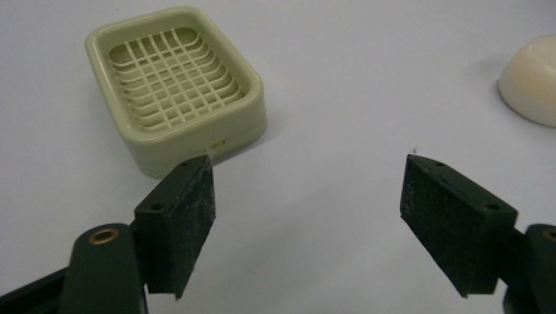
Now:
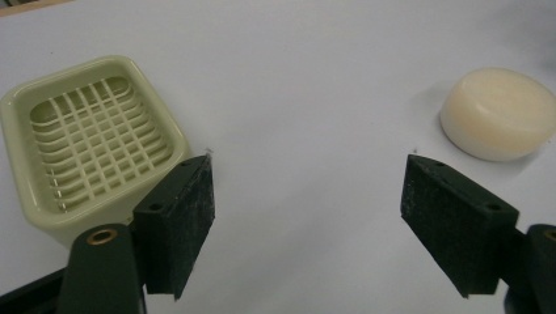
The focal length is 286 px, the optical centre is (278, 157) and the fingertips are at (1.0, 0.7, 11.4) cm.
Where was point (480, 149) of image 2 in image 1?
[546, 115]
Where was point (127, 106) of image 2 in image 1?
[196, 54]
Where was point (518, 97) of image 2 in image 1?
out of view
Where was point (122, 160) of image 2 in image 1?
[195, 98]
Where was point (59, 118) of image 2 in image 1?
[134, 60]
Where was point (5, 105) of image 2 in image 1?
[91, 41]
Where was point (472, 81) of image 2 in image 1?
[540, 46]
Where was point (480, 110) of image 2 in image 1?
[550, 71]
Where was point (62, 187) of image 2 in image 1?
[143, 117]
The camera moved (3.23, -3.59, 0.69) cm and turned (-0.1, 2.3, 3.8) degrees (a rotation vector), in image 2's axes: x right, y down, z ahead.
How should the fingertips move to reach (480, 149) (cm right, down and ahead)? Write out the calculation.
Match in image 1: (546, 115)
Lens distortion: small
Corrected for the turn = (546, 115) rotated by (0.1, -2.3, -3.8) degrees = (522, 99)
Disparity in y = 99 − 149 = -50 px
Pixels from centre = 99 − 157 = -58 px
Depth = (focal length × move down − pixels from centre × move ahead) ÷ disparity = (286 × (-3.59) − (-58) × 0.69) ÷ (-50) = (-1026.74 − (-40.02)) ÷ (-50) = -986.72 ÷ (-50) = 19.7 cm
Right of the camera ≈ 14.1 cm
Down from the camera ≈ -0.5 cm
From the fingertips = (right, down, depth) − fingertips = (14.1, -0.5, 19.7) − (1.0, 0.7, 11.4) = (13.1, -1.2, 8.3) cm
Between the fingers? no
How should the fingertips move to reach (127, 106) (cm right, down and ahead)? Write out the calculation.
Match in image 1: (196, 54)
Lens distortion: small
Corrected for the turn = (196, 54) rotated by (0.1, -2.3, -3.8) degrees = (177, 58)
Disparity in x = 177 − 127 = 50 px
Pixels from centre = 177 − 278 = -101 px
Depth = (focal length × move right − pixels from centre × move ahead) ÷ disparity = (286 × 3.23 − (-101) × 0.69) ÷ 50 = (923.78 − (-69.69)) ÷ 50 = 993.47 ÷ 50 = 19.9 cm
Right of the camera = (x − centre x) × depth ÷ focal length = (127 − 278) × 19.9 ÷ 286 = -10.5 cm
Down from the camera = (y − centre y) × depth ÷ focal length = (106 − 157) × 19.9 ÷ 286 = -3.5 cm
From the fingertips = (right, down, depth) − fingertips = (-10.5, -3.5, 19.9) − (1.0, 0.7, 11.4) = (-11.5, -4.2, 8.5) cm
Between the fingers? no
